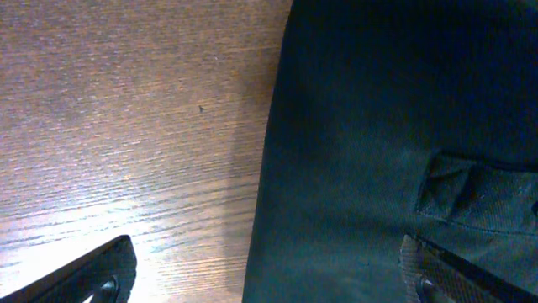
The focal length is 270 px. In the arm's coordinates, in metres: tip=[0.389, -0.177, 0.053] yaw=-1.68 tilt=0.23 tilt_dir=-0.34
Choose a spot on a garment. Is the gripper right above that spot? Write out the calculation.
Garment: pixel (400, 150)
Spot straight below the gripper: (262, 193)
Gap right in the image ≈ 0.070 m
Gap up in the image ≈ 0.026 m
Image right, in the arm's axes = (cos(yaw), sin(yaw)) = (cos(-1.68), sin(-1.68)) = (-0.109, -0.994)
Image up, in the arm's axes = (-sin(yaw), cos(yaw)) = (0.994, -0.109)
Move = gap right × image right + gap up × image up = 0.070 × (-0.109, -0.994) + 0.026 × (0.994, -0.109) = (0.018, -0.072) m
Goal = tip + move = (0.389, -0.177) + (0.018, -0.072) = (0.407, -0.249) m
Length of the move = √(0.018² + (-0.072)²) = 0.074 m
Lined up (within 0.02 m)? 0.074 ≥ 0.02, so no
